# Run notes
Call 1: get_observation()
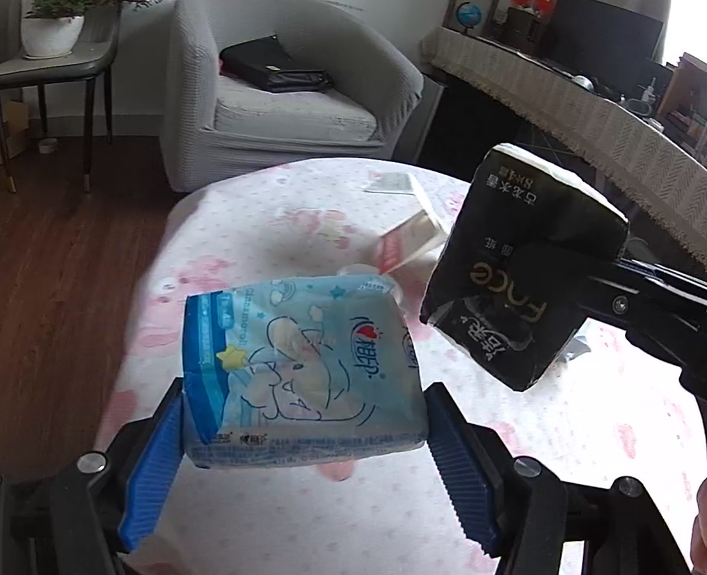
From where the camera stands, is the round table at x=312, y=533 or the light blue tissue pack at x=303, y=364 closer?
the light blue tissue pack
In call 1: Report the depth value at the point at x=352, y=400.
10.9 cm
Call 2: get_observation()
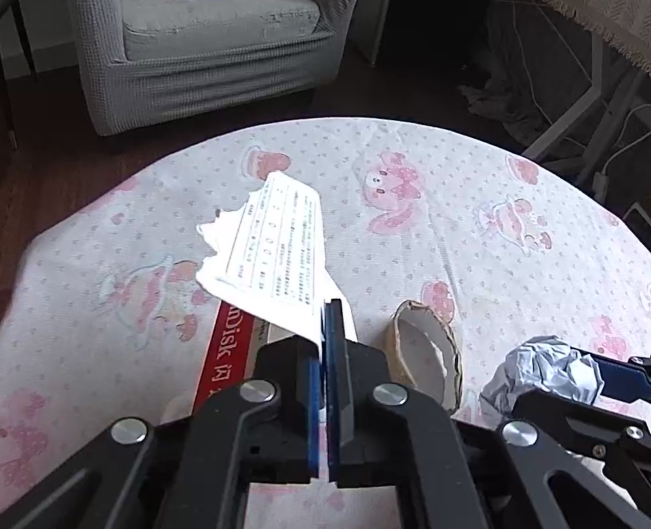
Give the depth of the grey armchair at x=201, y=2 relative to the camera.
80.7 cm
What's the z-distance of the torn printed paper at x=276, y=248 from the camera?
11.6 cm
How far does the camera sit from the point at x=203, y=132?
108.0 cm
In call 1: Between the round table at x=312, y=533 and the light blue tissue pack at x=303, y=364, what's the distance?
7.9 cm
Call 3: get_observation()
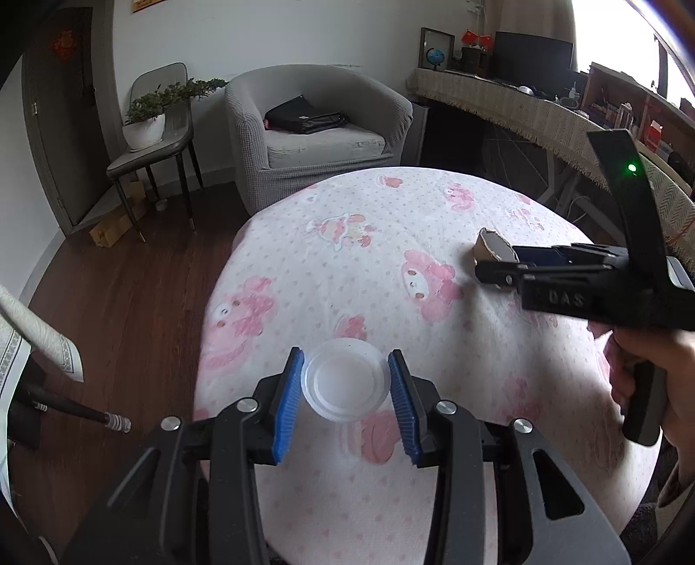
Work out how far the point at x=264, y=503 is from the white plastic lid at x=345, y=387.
7.5 cm
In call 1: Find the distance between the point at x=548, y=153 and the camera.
147.9 cm
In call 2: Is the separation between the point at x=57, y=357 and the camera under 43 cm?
yes
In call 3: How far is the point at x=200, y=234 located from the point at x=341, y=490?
122.6 cm
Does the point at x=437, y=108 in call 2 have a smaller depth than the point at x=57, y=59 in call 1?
no
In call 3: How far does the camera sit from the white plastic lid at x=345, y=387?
11.9 cm
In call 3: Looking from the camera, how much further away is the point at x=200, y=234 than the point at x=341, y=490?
97.5 cm
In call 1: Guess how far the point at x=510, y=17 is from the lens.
136.3 cm
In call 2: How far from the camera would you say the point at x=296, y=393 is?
8.7 cm
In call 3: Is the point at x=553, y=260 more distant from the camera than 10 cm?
yes
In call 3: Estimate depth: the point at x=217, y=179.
137.8 cm
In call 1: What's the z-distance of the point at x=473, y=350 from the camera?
13.9 cm
